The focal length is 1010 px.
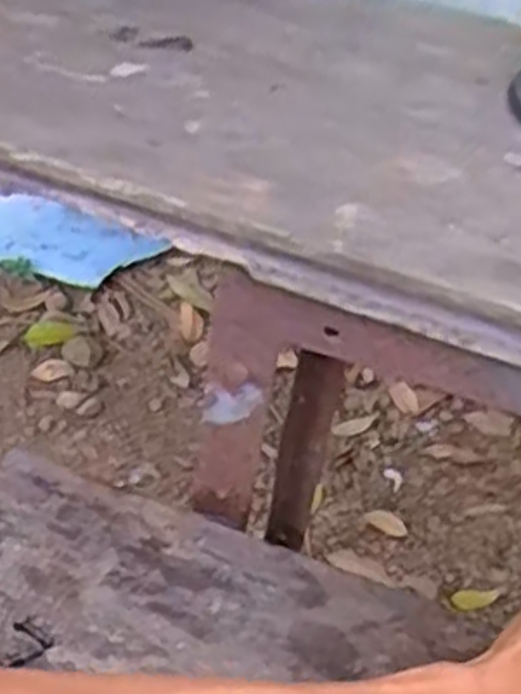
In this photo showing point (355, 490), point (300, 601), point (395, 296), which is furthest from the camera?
point (355, 490)

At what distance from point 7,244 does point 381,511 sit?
653mm

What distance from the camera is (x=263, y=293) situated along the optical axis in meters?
0.500

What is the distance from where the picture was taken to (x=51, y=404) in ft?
4.181

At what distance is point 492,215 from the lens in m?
0.495

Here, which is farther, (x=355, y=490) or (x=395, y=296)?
(x=355, y=490)

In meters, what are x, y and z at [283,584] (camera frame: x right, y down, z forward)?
(0.013, 0.133, 0.558)

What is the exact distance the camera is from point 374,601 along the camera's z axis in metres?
0.548

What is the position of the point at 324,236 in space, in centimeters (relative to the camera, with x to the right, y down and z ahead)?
(2.7, -4.6, 46.3)

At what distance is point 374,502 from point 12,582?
73.9 centimetres

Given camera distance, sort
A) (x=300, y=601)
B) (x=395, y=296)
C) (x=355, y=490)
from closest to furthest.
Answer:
(x=395, y=296), (x=300, y=601), (x=355, y=490)

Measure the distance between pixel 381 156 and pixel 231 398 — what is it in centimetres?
14.3

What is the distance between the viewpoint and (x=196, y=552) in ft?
1.857

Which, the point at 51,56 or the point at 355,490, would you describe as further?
the point at 355,490

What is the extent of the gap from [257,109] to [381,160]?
0.223 feet

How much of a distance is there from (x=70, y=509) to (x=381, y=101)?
0.277 meters

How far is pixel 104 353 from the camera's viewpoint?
4.427ft

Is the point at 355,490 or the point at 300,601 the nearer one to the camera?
the point at 300,601

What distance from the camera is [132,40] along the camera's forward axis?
594mm

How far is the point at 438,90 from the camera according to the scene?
572mm

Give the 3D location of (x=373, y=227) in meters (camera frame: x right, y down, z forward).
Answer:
(0.050, -0.051, 0.477)

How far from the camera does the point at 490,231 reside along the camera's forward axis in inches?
19.04
